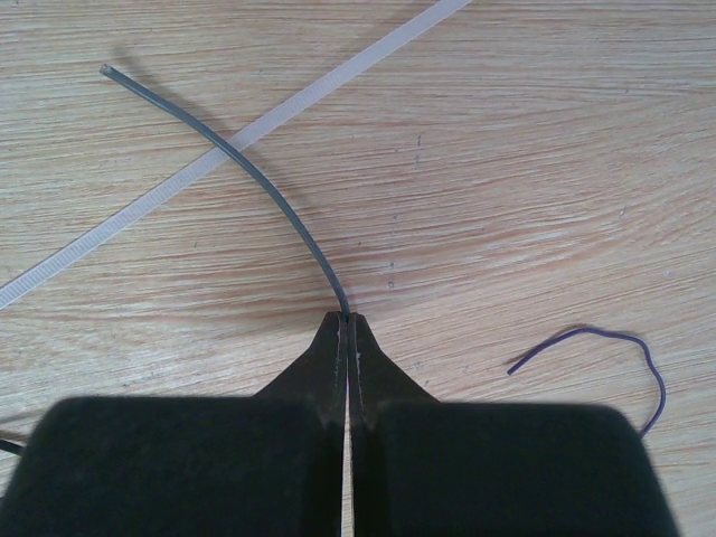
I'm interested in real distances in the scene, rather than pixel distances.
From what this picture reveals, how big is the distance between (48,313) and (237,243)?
0.059 metres

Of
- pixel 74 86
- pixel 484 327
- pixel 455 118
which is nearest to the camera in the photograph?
pixel 74 86

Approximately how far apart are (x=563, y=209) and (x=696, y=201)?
0.206ft

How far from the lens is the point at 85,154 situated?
0.119 meters

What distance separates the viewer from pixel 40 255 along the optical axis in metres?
0.124

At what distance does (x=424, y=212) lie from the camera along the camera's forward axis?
0.148 m

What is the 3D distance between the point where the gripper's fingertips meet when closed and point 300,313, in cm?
1.5

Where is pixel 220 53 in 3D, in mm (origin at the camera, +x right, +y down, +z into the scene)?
(-38, -59, 119)

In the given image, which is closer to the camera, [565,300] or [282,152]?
[282,152]

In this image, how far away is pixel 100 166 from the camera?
120 mm

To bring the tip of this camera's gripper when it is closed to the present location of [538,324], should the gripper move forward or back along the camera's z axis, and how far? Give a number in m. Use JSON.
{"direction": "forward", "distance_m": 0.027}

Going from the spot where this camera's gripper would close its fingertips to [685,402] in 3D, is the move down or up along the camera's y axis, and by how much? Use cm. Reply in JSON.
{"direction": "down", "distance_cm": 4.7}

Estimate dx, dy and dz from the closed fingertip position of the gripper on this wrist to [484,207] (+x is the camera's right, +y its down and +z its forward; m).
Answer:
(0.049, -0.040, 0.005)

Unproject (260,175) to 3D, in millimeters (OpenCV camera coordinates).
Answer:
(-29, -27, 125)

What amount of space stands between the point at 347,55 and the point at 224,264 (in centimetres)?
7.3

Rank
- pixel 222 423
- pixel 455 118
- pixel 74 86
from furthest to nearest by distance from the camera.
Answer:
pixel 455 118
pixel 74 86
pixel 222 423

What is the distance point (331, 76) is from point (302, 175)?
0.030 meters

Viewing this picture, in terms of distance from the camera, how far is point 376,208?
0.144m

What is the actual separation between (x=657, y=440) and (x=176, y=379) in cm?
22.9

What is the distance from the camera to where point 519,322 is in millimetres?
173

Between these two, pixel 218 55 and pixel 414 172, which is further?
pixel 414 172

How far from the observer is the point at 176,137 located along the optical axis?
0.403ft

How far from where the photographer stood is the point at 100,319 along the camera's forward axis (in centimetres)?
13.4

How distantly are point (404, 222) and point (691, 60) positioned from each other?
119 mm

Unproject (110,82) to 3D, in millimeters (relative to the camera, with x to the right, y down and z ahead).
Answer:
(-66, -50, 115)

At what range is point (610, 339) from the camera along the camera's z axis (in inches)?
7.42
